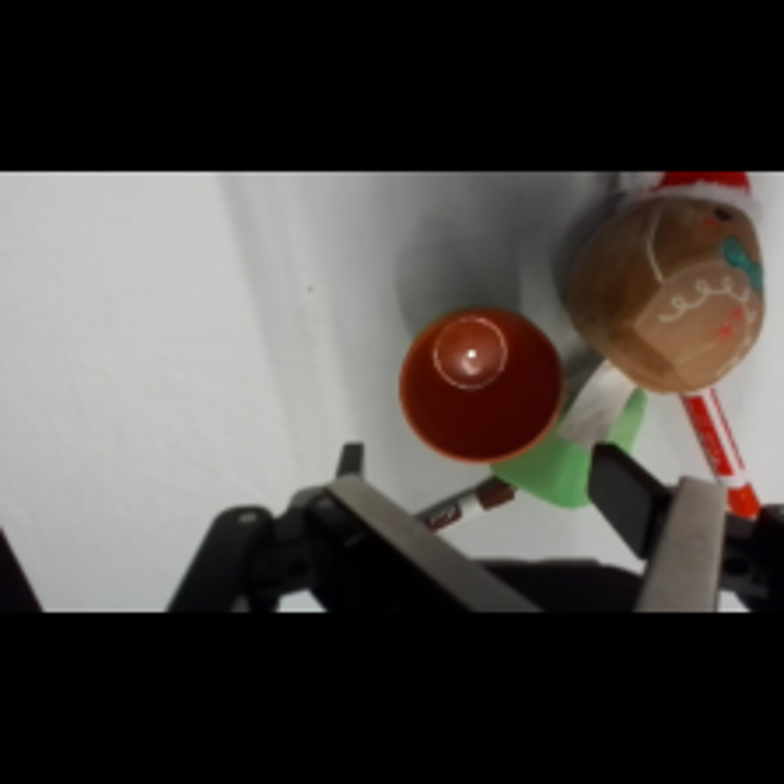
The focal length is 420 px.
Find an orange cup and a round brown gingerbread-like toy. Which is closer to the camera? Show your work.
Orange cup: pixel (484, 386), depth ≈ 28.8 cm
Round brown gingerbread-like toy: pixel (670, 288), depth ≈ 19.7 cm
Comparison: 19.7 < 28.8
Closer: round brown gingerbread-like toy
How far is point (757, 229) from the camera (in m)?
0.252
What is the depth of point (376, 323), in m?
0.299
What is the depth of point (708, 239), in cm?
19.8
